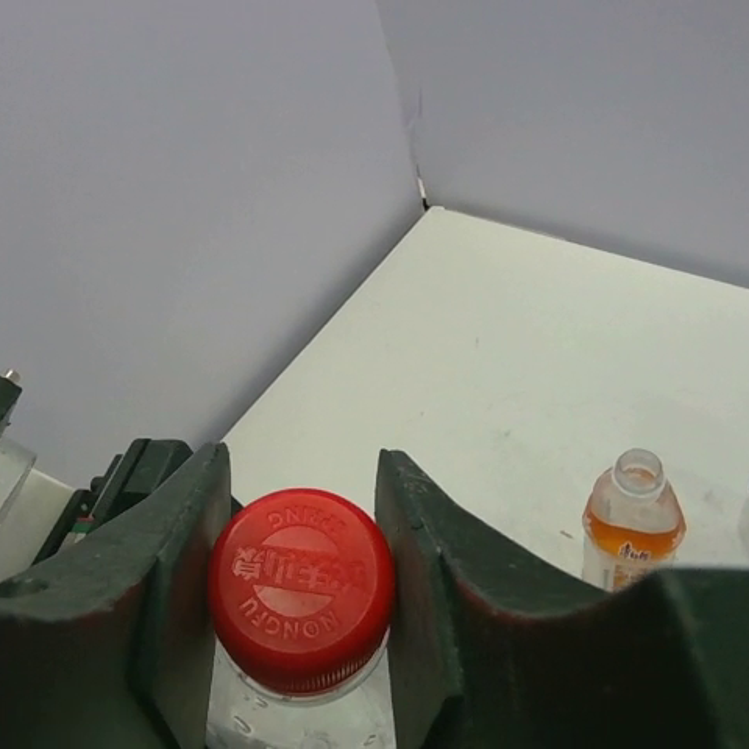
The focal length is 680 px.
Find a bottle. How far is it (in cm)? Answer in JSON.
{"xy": [634, 523], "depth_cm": 43.0}
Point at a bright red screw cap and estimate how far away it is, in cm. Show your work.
Location: (298, 560)
Edge pixels: (301, 489), (301, 693)
Size in the image = 693 − 489 = 204 px
Actual size ≈ 3.2 cm
Distance from the camera = focal length × actual size ÷ size in the image = 680 × 3.2 ÷ 204 = 10.7 cm
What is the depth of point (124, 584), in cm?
7.4
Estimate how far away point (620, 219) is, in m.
0.776
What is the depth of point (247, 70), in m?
0.667
